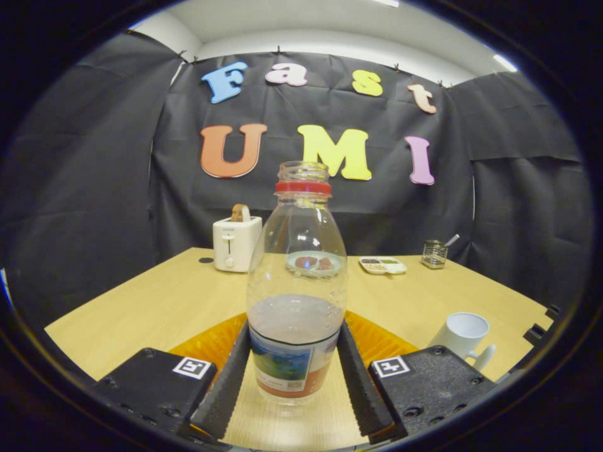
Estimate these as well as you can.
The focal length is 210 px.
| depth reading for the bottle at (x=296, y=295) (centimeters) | 9.5 |
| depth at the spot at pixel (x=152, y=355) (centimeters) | 5.5 |
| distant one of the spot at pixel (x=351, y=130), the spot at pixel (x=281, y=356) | spot at pixel (x=351, y=130) |
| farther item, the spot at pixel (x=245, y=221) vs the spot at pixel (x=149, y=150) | spot at pixel (x=149, y=150) |
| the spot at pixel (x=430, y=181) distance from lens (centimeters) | 87.6 |
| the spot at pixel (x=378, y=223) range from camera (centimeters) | 86.1 |
